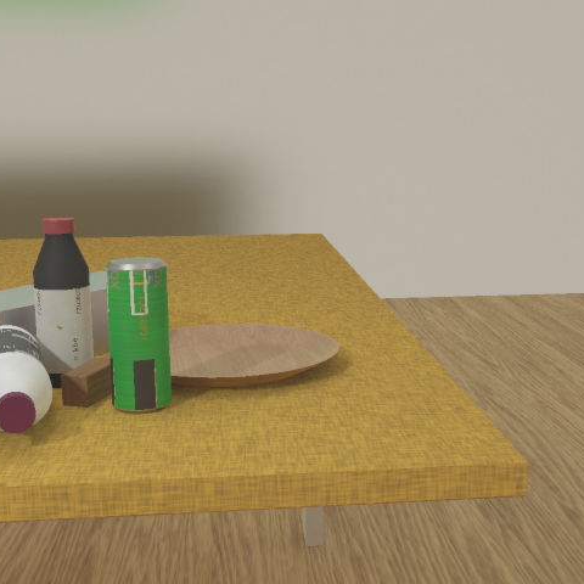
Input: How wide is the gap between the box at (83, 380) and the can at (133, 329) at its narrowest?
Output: 2.0 centimeters.
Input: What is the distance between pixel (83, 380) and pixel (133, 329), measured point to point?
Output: 7.8 centimeters.
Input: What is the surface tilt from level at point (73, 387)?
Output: 90 deg.
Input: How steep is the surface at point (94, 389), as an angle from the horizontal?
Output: 90 deg.
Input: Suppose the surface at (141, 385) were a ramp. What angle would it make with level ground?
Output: 90 deg.
